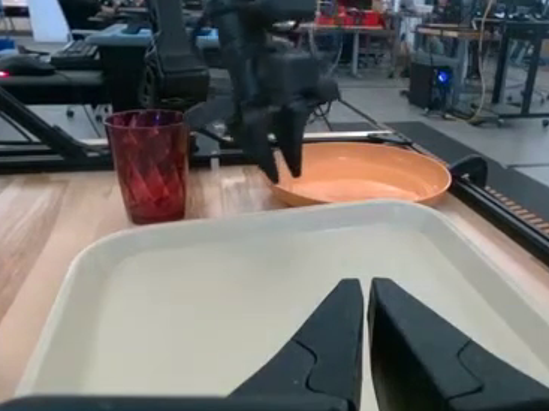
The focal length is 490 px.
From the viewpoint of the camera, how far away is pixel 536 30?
4.574 metres

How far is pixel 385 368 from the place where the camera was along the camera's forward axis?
0.088m

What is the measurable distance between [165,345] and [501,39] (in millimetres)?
5129

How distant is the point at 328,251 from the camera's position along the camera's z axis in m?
0.485

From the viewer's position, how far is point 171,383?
1.052 ft

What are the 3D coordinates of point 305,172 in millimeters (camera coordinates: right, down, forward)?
(46, -46, 696)

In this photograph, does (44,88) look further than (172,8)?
Yes

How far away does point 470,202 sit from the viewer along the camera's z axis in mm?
624

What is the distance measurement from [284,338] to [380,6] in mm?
5508

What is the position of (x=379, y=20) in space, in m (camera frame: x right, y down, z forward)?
(1.150, -2.016, 5.277)

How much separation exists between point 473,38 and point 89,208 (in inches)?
193.80

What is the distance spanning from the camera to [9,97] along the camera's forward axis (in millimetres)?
675

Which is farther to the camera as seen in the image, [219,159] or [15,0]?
[15,0]

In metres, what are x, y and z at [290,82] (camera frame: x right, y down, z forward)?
(0.018, -0.124, 0.498)

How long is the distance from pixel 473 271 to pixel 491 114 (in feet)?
16.553

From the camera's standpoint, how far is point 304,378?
0.062 meters

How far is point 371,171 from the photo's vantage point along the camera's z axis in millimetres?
705

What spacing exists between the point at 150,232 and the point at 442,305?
11.23 inches

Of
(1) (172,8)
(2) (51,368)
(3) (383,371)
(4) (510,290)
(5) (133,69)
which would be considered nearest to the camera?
(3) (383,371)

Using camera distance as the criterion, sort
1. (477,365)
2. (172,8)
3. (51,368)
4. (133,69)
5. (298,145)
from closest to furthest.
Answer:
(477,365), (51,368), (298,145), (172,8), (133,69)

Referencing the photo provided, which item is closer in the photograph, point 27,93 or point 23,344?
point 23,344

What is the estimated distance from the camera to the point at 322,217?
1.717 ft

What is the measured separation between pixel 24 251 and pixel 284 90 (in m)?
0.302
